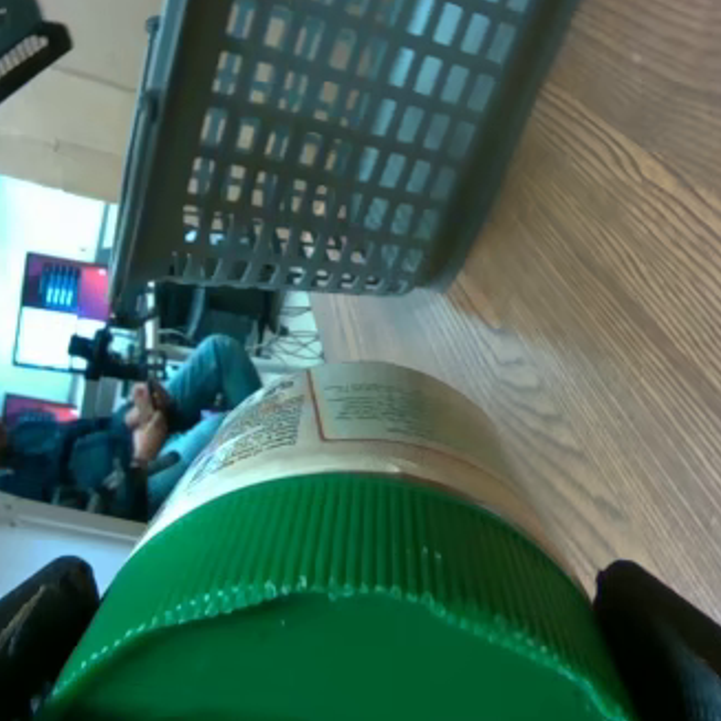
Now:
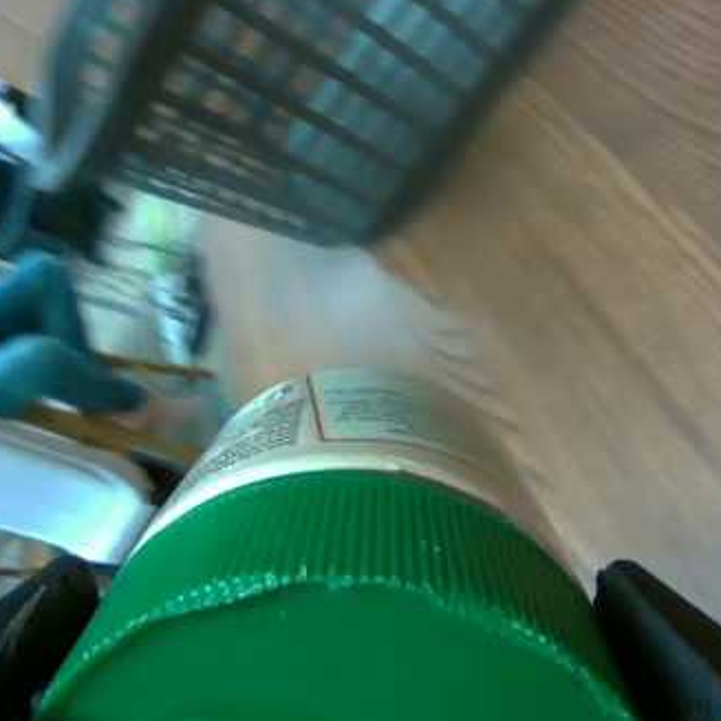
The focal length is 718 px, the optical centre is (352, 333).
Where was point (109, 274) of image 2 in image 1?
[283, 340]
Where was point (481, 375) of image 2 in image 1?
[546, 402]
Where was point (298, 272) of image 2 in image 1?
[388, 321]
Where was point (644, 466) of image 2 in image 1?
[708, 482]
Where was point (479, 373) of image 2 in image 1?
[544, 400]
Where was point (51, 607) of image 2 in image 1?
on the gripper
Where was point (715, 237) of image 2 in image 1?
out of view
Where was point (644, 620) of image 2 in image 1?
on the gripper
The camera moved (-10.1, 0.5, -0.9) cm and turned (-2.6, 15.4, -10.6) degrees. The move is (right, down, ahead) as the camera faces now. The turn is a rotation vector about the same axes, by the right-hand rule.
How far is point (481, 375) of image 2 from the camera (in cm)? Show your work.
Match in image 1: (546, 402)
Lens distortion: small
Corrected for the turn = (546, 402) rotated by (2.6, -15.4, 10.6) degrees = (337, 383)
Parallax in x = 337 - 481 = -144 px
Pixels from centre = 337 - 352 = -15 px
Depth = (focal length × move right - pixels from centre × move ahead) / parallax = (718 × (-10.1) - (-15) × (-0.9)) / (-144) = (-7251.8 - 13.5) / (-144) = -7265.3 / (-144) = 50.5 cm
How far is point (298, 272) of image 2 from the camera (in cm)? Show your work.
Match in image 1: (388, 321)
Lens distortion: small
Corrected for the turn = (388, 321) rotated by (2.6, -15.4, 10.6) degrees = (198, 277)
Parallax in x = 198 - 298 = -100 px
Pixels from centre = 198 - 352 = -154 px
Depth = (focal length × move right - pixels from centre × move ahead) / parallax = (718 × (-10.1) - (-154) × (-0.9)) / (-100) = (-7251.8 - 138.6) / (-100) = -7390.4 / (-100) = 73.9 cm
